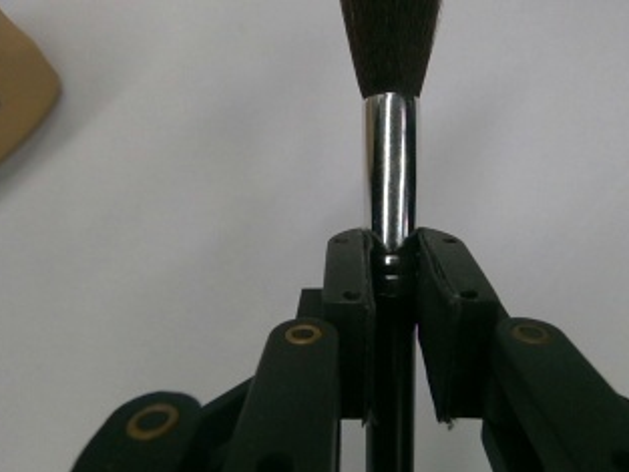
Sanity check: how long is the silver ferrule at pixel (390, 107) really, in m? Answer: approximately 0.032 m
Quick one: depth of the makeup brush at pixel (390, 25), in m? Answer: approximately 0.085 m
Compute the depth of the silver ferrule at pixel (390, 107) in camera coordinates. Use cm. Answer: approximately 8.6 cm
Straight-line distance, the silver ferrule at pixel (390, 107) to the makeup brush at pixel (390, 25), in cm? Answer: approximately 1.6 cm
